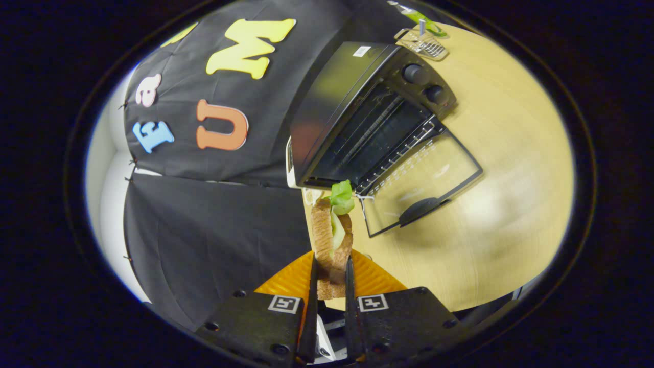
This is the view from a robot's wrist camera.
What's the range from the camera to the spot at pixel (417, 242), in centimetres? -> 27.8 centimetres
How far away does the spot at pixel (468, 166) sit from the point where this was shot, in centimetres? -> 20.6 centimetres
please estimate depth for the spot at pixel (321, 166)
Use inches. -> 12.9 inches
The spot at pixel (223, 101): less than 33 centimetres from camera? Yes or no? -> No
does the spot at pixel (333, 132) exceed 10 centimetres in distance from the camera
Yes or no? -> Yes
